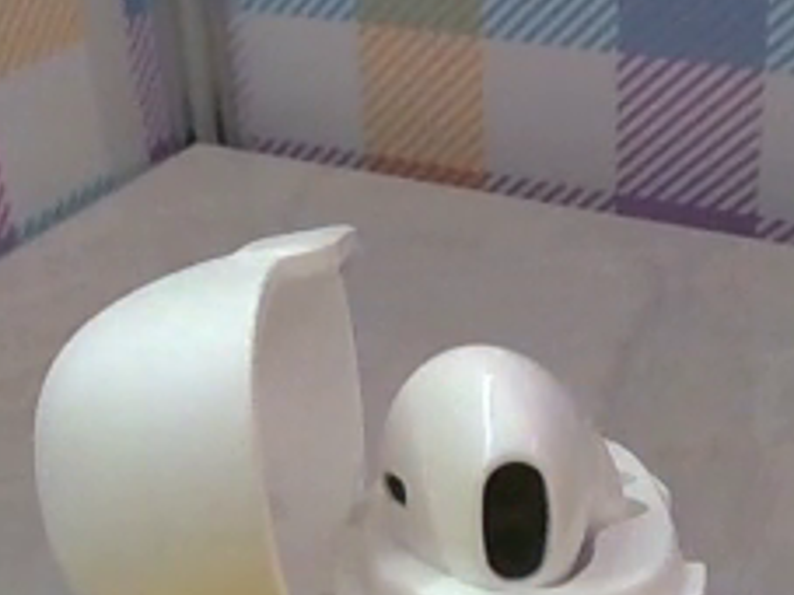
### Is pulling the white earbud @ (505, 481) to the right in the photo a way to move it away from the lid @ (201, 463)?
Yes

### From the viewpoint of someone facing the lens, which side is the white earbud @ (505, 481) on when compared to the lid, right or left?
Left

